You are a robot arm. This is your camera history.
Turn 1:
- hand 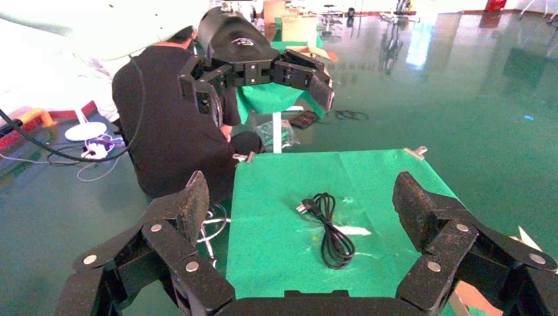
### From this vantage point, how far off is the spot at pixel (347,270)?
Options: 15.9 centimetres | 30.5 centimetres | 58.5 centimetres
58.5 centimetres

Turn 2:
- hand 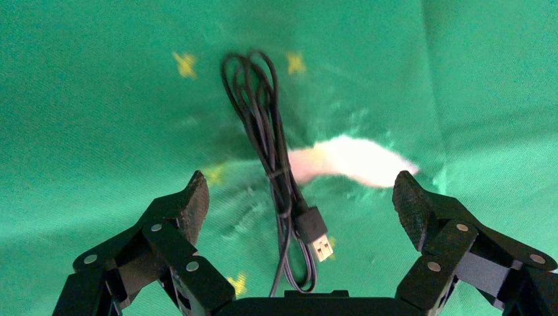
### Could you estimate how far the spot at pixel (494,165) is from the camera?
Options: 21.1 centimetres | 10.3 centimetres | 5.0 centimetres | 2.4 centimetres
21.1 centimetres

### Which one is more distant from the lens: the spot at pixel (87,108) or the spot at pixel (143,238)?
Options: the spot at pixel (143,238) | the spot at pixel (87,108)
the spot at pixel (87,108)

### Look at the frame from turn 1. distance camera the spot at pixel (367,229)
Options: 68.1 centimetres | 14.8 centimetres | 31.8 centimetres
68.1 centimetres

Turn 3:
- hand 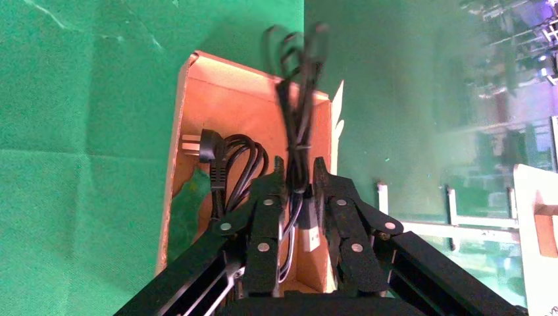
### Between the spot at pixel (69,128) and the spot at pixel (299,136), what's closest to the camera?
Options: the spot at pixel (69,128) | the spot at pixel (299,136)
the spot at pixel (299,136)

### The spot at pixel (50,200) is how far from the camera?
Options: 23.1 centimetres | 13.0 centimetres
23.1 centimetres

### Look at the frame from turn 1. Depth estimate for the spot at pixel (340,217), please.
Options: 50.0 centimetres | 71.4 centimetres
71.4 centimetres

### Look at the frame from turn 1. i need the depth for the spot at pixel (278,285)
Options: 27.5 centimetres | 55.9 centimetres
55.9 centimetres

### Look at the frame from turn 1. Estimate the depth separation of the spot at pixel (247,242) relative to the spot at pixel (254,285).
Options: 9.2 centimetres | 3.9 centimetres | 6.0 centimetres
9.2 centimetres

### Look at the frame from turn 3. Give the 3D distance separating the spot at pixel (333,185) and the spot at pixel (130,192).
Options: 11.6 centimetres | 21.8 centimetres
21.8 centimetres

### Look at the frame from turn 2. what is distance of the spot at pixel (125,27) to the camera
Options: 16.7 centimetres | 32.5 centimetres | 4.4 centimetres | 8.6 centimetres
16.7 centimetres

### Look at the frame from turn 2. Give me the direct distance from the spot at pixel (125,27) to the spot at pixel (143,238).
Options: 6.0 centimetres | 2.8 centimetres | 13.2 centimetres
13.2 centimetres

